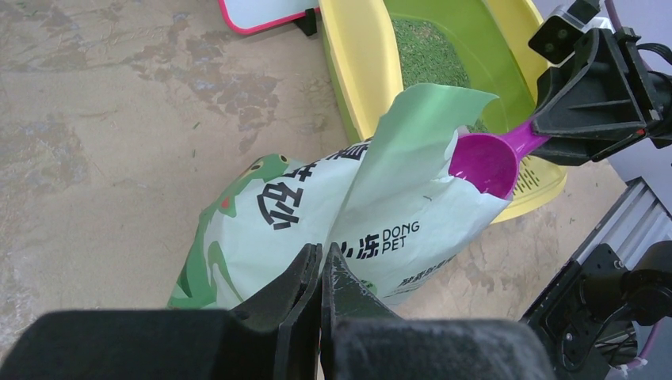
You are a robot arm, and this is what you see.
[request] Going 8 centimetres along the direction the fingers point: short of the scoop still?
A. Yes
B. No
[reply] A. Yes
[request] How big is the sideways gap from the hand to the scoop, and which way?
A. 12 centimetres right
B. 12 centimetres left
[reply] A. 12 centimetres right
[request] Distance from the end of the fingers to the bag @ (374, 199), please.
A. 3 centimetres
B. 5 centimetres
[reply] A. 3 centimetres
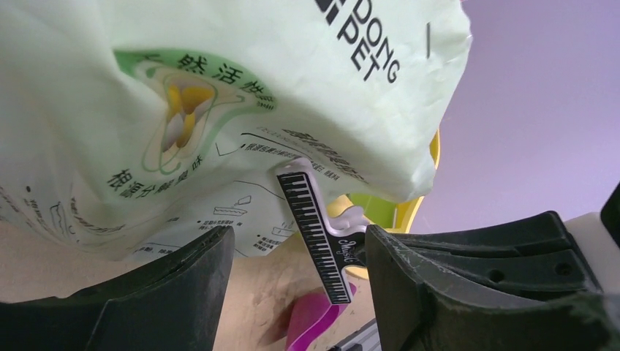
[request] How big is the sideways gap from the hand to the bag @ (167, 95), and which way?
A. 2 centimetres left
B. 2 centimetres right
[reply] A. 2 centimetres left
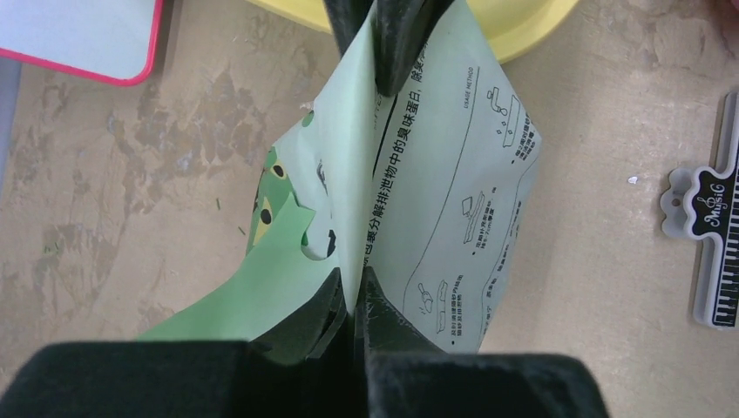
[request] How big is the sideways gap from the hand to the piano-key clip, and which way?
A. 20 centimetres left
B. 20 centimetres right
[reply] B. 20 centimetres right
